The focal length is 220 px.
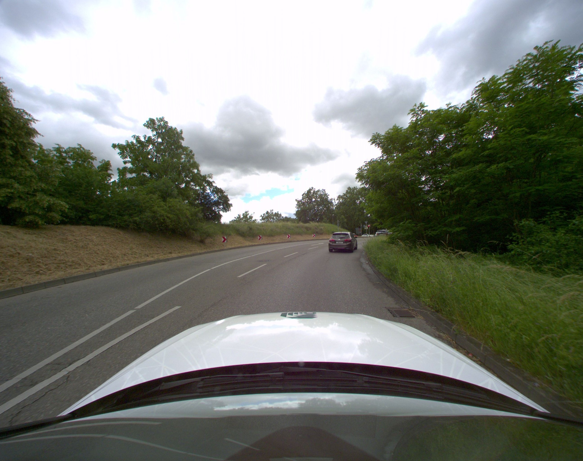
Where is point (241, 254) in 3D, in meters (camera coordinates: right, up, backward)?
(-3.63, -1.68, -14.51)

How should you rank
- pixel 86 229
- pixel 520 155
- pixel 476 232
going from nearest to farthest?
pixel 520 155
pixel 476 232
pixel 86 229

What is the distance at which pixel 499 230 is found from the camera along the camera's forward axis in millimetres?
7821

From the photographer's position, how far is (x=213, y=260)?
11.7 meters

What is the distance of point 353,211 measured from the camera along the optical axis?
78369 mm

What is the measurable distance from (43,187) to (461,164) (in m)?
17.9

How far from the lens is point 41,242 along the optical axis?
8.71 metres

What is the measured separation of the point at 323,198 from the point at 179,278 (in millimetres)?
66871

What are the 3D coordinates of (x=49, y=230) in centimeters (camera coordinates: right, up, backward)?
(-1088, -7, -965)

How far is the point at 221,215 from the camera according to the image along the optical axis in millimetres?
25624

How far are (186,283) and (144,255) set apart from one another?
7.95 m

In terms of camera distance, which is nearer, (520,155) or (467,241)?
(520,155)

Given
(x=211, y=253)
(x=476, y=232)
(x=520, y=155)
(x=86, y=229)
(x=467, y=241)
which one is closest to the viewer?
(x=520, y=155)

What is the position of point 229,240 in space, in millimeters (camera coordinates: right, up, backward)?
(-7136, -1152, -23638)

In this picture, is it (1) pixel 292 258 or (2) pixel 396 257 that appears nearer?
(2) pixel 396 257

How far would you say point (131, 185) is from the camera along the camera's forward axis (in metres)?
17.8

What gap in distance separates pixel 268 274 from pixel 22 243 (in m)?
9.11

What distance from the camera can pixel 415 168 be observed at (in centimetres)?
736

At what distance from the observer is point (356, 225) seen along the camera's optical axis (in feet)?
258

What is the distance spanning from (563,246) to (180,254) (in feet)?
49.9

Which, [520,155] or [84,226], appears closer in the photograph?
[520,155]

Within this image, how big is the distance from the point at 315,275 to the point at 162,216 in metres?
12.7

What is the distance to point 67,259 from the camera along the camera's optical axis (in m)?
8.64
